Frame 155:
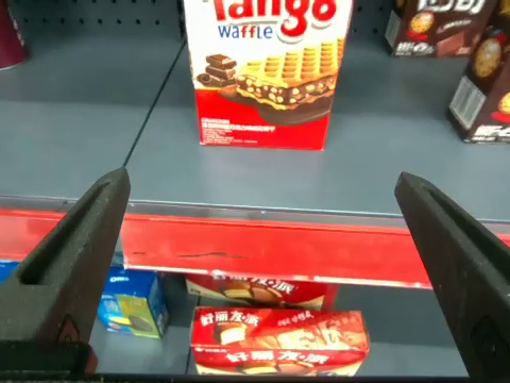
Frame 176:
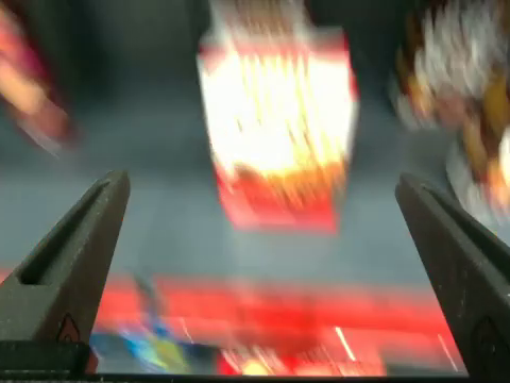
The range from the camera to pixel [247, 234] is 30 centimetres.
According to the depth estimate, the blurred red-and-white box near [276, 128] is 24 centimetres from the camera.
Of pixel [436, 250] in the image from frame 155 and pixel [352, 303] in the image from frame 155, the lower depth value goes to pixel [436, 250] in the image from frame 155.
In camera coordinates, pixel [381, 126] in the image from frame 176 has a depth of 40 centimetres.
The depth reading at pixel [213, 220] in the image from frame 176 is 31 centimetres.
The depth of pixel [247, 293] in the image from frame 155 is 58 centimetres.
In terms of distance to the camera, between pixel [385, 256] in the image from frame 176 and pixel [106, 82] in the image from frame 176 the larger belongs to pixel [106, 82] in the image from frame 176.
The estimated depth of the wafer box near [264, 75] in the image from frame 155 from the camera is 23 centimetres.
